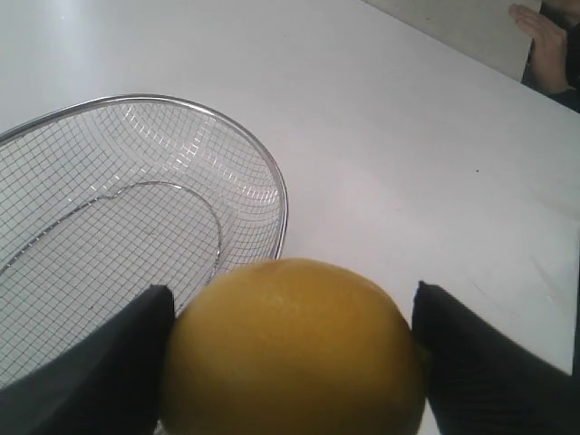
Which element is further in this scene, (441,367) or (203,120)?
(203,120)

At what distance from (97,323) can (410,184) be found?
315mm

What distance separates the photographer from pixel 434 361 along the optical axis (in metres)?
0.10

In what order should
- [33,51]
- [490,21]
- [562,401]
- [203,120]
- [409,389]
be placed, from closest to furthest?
[562,401] → [409,389] → [203,120] → [33,51] → [490,21]

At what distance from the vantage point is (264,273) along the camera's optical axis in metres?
0.10

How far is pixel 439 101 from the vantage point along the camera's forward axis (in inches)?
22.11

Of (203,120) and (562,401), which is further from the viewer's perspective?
(203,120)

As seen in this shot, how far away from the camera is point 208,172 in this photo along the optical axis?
37.8cm

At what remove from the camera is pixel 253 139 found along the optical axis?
360 mm

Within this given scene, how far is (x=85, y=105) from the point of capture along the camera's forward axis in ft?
1.12

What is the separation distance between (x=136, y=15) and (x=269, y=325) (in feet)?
1.76

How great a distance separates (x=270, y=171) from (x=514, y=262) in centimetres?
25.4

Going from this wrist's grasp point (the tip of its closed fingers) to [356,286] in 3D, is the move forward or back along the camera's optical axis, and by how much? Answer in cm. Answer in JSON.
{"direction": "back", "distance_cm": 2.4}

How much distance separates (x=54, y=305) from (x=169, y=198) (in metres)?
0.12

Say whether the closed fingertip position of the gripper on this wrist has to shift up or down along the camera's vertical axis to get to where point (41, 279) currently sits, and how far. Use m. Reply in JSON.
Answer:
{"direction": "down", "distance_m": 0.026}

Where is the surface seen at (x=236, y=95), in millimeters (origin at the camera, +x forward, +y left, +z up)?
(484, 57, 110)

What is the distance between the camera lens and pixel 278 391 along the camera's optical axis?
0.08 metres

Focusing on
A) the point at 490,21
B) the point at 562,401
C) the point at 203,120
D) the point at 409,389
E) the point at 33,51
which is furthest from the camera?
the point at 490,21

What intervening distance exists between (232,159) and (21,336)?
192 mm

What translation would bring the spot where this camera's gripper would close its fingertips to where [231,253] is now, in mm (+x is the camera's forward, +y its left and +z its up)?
(236, 48, -13)

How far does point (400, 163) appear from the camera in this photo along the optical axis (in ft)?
1.57

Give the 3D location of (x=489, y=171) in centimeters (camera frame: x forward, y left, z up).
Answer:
(50.0, -22.3, 2.8)

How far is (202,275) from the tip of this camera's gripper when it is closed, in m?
0.24

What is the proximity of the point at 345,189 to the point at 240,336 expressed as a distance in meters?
0.36

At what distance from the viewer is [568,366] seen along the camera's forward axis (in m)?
0.37

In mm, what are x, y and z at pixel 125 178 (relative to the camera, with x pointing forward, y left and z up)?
(375, 137, 16)
